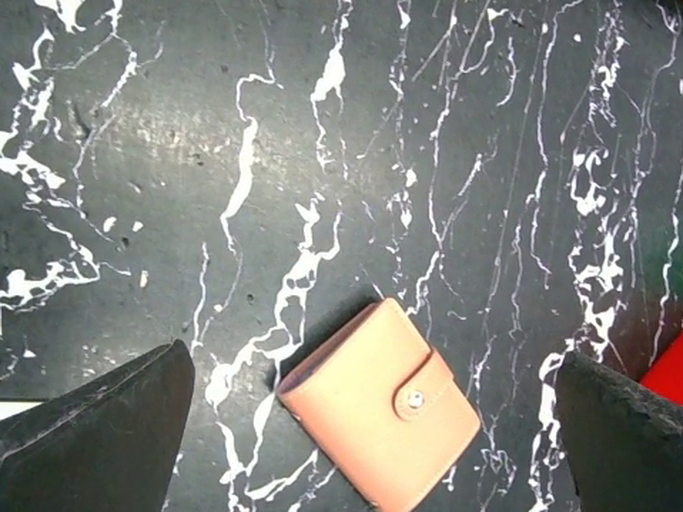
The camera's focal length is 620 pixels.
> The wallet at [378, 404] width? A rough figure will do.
roughly 0.08 m
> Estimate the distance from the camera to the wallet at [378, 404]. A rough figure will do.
roughly 0.32 m
